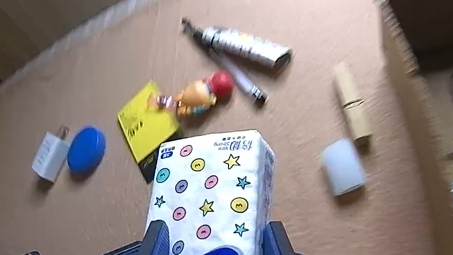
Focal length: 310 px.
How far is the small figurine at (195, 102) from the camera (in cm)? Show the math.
Physical size ≈ 2.6 cm
Opposite edges: (188, 84), (200, 113)
Size in pixels = sqrt((200 - 188)^2 + (113 - 84)^2) = 31 px
Depth = focal length * physical size / size in pixels = 310 * 2.6 / 31 = 26.0 cm
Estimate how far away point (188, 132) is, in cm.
25.1
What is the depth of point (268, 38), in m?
0.252
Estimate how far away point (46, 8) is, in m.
0.426
